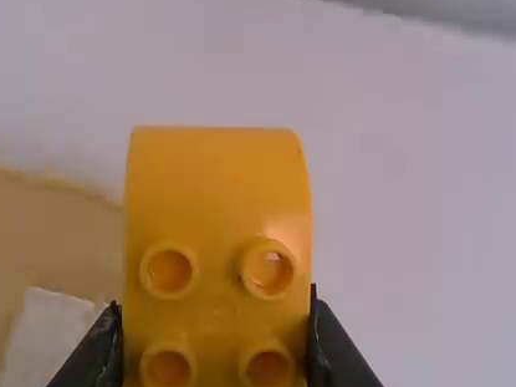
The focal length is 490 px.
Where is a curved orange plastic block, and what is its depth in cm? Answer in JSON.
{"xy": [218, 186], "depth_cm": 8.3}
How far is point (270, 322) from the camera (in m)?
0.079
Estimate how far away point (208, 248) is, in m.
0.080
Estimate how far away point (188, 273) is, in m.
0.079
